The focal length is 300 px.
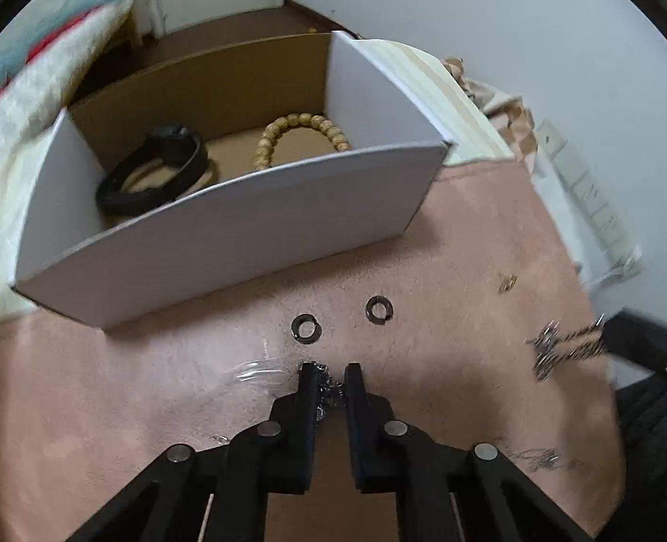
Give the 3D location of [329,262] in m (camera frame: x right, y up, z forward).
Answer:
(-0.002, 0.005, 0.152)

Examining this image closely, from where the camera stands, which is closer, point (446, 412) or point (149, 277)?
point (149, 277)

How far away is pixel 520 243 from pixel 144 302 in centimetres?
22.7

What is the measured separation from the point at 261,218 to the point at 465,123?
0.221 metres

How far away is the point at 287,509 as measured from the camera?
0.327 ft

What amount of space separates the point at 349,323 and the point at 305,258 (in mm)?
38

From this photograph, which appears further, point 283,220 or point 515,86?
point 515,86

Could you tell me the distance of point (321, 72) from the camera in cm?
16.3

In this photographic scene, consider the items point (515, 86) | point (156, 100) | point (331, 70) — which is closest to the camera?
point (156, 100)

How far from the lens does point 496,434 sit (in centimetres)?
12.1

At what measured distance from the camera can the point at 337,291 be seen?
0.478 ft

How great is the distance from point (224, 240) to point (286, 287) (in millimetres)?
50

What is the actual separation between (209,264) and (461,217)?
150 mm

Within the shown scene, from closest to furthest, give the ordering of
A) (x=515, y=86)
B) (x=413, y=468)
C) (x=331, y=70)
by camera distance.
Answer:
(x=413, y=468) < (x=331, y=70) < (x=515, y=86)

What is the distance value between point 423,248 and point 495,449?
0.385 feet

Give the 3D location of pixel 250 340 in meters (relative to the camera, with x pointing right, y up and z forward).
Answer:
(-0.039, -0.032, 0.131)

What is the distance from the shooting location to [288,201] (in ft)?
0.316

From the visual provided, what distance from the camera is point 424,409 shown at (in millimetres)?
125

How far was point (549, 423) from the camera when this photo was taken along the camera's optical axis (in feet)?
0.407

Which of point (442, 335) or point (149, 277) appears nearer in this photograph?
point (149, 277)

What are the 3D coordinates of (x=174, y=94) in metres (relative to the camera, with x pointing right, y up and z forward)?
(-0.094, 0.109, 0.135)

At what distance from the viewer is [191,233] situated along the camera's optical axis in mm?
89

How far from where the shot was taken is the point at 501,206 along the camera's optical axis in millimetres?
184
